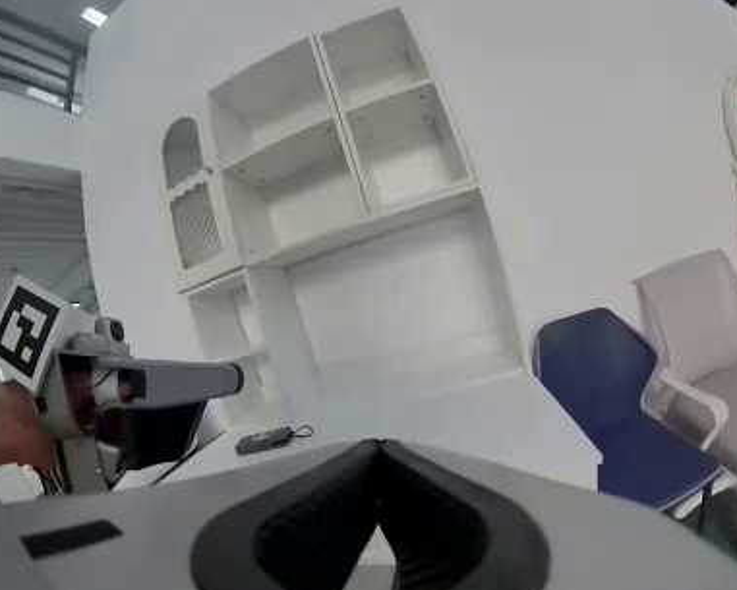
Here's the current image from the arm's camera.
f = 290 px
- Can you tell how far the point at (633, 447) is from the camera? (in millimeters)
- The depth is 661 millimeters.
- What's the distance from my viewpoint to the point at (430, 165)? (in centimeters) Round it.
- About 93 centimeters.
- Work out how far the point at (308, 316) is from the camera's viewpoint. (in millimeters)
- The depth is 1079 millimeters.
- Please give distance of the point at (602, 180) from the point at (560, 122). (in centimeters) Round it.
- Best guess: 25 centimeters.
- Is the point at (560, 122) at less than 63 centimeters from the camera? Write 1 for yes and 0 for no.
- 0
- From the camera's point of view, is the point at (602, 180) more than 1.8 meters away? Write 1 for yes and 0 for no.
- 0
